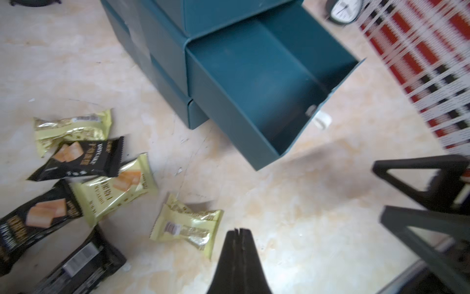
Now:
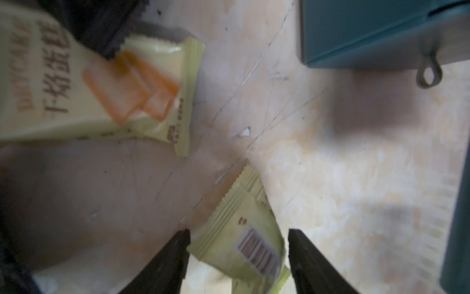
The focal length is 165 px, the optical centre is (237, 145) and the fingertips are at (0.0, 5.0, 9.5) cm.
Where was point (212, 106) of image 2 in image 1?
[160, 170]
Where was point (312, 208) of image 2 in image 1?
[240, 181]
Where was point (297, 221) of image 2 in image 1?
[234, 193]
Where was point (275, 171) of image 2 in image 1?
[204, 177]
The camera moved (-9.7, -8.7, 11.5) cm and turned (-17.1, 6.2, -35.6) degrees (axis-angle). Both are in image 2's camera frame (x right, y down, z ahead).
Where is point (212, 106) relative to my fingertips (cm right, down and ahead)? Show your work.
Match in image 1: (160, 170)
Lens distortion: small
Corrected for the turn = (160, 170) rotated by (17.1, -6.2, 35.6) degrees = (150, 63)
Shift in x = 150 - 212 = -62 px
Pixels from centre = 150 - 237 = -87 px
Depth = (focal length × move right - pixels from centre × move ahead) / shift = (165 × (-9.7) - (-87) × 11.5) / (-62) = (-1600.5 - (-1000.5)) / (-62) = -600 / (-62) = 9.7 cm
Right of the camera ≈ -1.5 cm
Down from the camera ≈ -2.1 cm
Offset = (right, down, depth) - fingertips = (-1.5, -2.1, 9.7) - (0.0, 5.0, 9.5) = (-1.5, -7.1, 0.2) cm
Would the fingertips close on that exact spot? no
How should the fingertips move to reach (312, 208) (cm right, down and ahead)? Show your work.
Match in image 1: (240, 181)
Lens distortion: small
Corrected for the turn = (240, 181) rotated by (17.1, -6.2, 35.6) degrees = (217, 124)
Shift in x = 217 - 312 = -95 px
Pixels from centre = 217 - 237 = -20 px
Depth = (focal length × move right - pixels from centre × move ahead) / shift = (165 × (-9.7) - (-20) × 11.5) / (-95) = (-1600.5 - (-230)) / (-95) = -1370.5 / (-95) = 14.4 cm
Right of the camera ≈ 6.6 cm
Down from the camera ≈ 5.2 cm
Offset = (right, down, depth) - fingertips = (6.6, 5.2, 14.4) - (0.0, 5.0, 9.5) = (6.6, 0.2, 4.9) cm
Would the fingertips close on that exact spot? no
